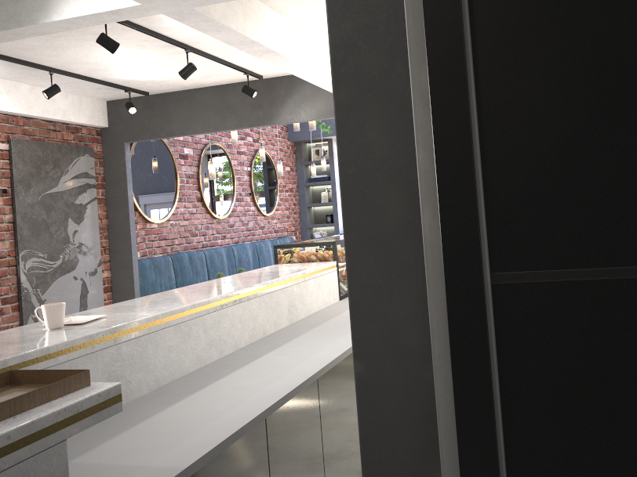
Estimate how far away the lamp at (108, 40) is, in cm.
473.1
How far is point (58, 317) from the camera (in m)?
2.739
